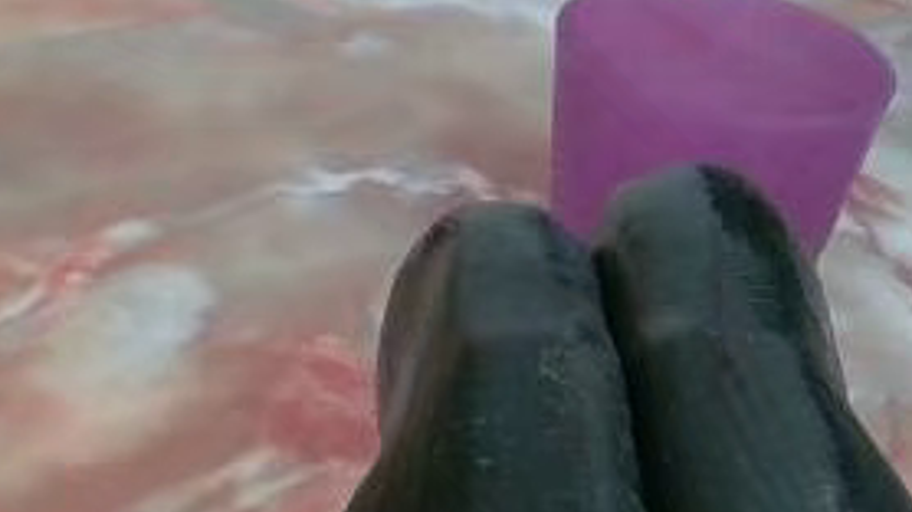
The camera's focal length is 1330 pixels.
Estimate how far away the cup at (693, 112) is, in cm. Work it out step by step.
Physical size ≈ 6.8 cm
Opposite edges: (555, 101), (875, 128)
Apparent size = √((875 − 555)² + (128 − 101)²) = 321 px
Distance = focal length × physical size / apparent size = 1330 × 6.8 / 321 = 28.2 cm
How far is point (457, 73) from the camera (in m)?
0.465
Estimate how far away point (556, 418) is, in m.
0.067
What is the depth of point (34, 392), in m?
0.292
